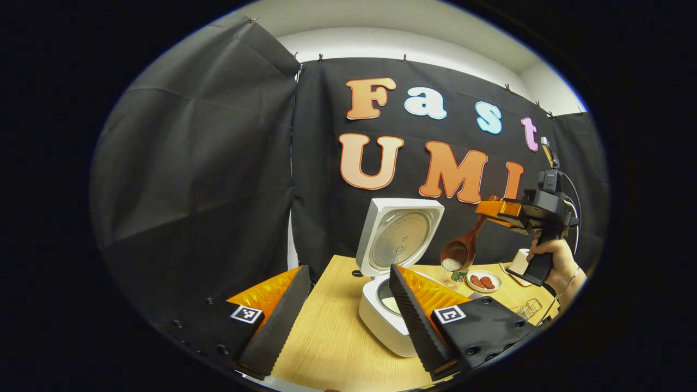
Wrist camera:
Query: In this picture, how far from the camera is the spot at (406, 263), in centimetres?
Result: 46.6 centimetres
Query: Where along the depth axis is the spot at (281, 155), counting from the camera, in centimetres?
Result: 83.8 centimetres
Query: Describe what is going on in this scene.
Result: A wide fisheye view shows a wooden table set up in front of black cloth, with a white appliance whose lid is open, a plate of food and a few other items. Two orange and black gripper fingers reach in from the bottom, while a person's hand on the right holds another gripper device. Large colourful letters are fixed to the cloth behind the table.
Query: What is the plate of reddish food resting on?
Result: The wooden table
Query: What's nearer the camera in this picture, the spot at (316, 88) or the open white rice cooker seen at (387, 310)?
Result: the open white rice cooker seen at (387, 310)
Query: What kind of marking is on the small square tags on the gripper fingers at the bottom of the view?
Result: Black and white marker patterns
